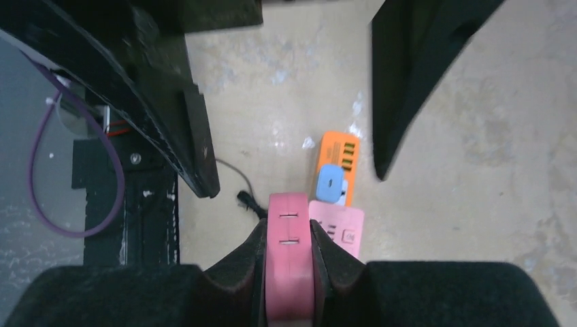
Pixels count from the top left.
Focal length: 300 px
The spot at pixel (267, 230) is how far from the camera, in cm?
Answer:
11.2cm
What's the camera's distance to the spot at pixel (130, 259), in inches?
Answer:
14.2in
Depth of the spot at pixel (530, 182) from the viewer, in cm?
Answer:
42.5cm
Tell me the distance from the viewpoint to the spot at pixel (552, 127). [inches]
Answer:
17.6in
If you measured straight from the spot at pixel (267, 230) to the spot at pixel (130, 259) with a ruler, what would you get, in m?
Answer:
0.326m
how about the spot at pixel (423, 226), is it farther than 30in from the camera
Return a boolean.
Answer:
False
